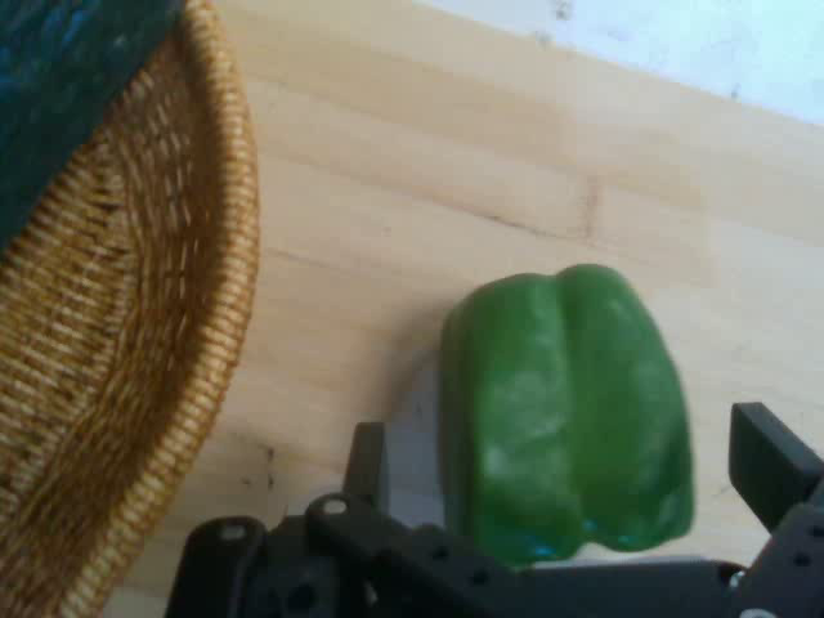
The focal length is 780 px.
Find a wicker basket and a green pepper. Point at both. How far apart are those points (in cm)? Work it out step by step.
Wicker basket: at (126, 280), depth ≈ 24.1 cm
Green pepper: at (568, 453), depth ≈ 19.1 cm
Gap in the image plane ≈ 13.4 cm
Depth gap = 24.1 - 19.1 = 5.0 cm
Straight-line distance = √(gap in the image plane² + depth gap²) = √(13.4² + 5.0²) = 14.3 cm
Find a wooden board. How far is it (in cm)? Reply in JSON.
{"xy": [444, 155], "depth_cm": 26.8}
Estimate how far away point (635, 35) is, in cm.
29.4
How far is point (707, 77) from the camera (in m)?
0.293
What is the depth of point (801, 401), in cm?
26.8
